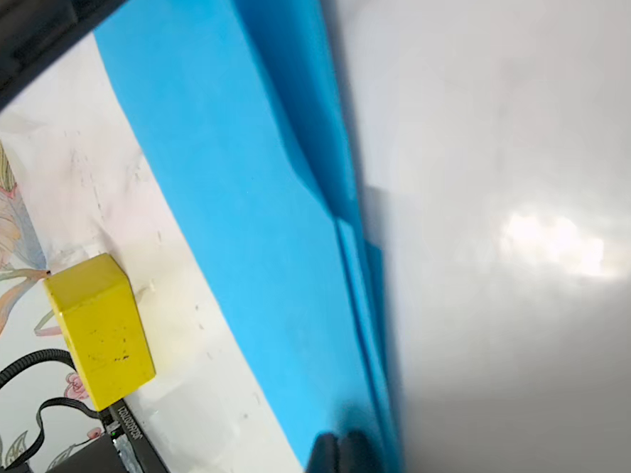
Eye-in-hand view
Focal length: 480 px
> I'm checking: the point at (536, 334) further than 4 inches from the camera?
Nope
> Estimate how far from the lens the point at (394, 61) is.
The point at (394, 61) sits about 2.1 inches away.
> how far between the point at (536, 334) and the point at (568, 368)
Close to 0.2 inches.
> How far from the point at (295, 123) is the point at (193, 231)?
I'd say 2.6 inches.
